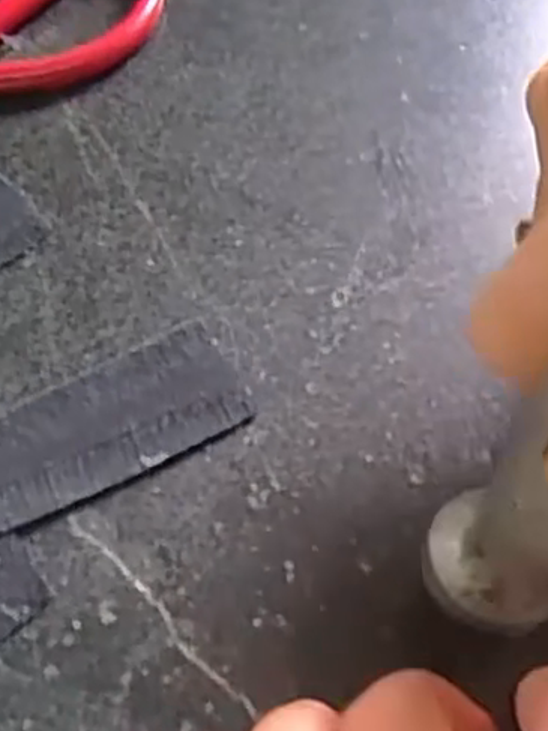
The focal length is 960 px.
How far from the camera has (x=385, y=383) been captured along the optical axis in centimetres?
25.5

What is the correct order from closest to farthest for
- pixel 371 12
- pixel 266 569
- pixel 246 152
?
pixel 266 569
pixel 246 152
pixel 371 12

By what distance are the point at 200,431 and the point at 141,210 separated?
0.08 m

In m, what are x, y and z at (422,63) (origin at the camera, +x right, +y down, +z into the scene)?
(0.049, -0.101, 0.316)

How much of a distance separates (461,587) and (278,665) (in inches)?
1.90

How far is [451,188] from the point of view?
0.29 meters

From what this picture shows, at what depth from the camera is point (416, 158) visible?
0.968 feet

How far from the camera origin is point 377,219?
28.3cm

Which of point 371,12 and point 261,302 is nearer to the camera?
point 261,302

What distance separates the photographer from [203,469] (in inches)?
9.44

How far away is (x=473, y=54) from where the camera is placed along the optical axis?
1.051 ft

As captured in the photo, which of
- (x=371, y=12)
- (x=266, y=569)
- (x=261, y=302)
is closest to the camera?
(x=266, y=569)

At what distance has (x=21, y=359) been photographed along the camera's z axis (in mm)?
254

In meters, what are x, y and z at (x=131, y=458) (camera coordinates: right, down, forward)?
(-0.036, 0.023, 0.238)

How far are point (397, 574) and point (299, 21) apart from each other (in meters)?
0.19

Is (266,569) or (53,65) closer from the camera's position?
(266,569)

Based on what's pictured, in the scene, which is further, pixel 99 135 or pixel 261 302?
pixel 99 135

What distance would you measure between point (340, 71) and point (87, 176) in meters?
0.09

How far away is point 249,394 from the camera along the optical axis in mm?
250

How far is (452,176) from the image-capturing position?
11.52 inches

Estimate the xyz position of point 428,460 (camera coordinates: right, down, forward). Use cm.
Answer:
(3.9, 2.3, 24.4)

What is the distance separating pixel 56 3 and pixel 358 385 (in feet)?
0.59

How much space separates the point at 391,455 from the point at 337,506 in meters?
0.02
